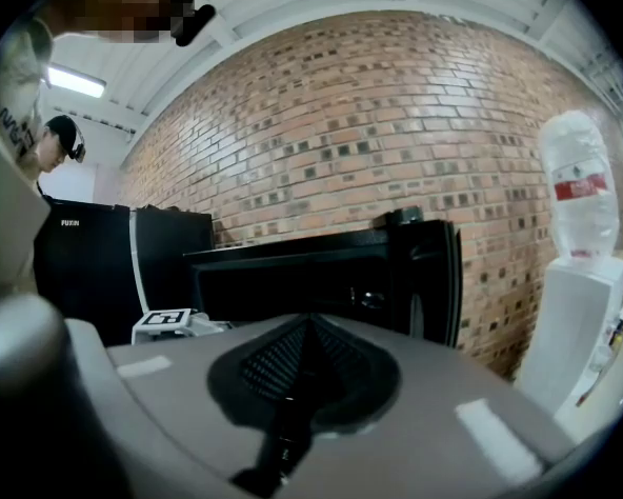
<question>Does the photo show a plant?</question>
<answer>no</answer>
<question>Do you see a brick wall anywhere?</question>
<answer>yes</answer>
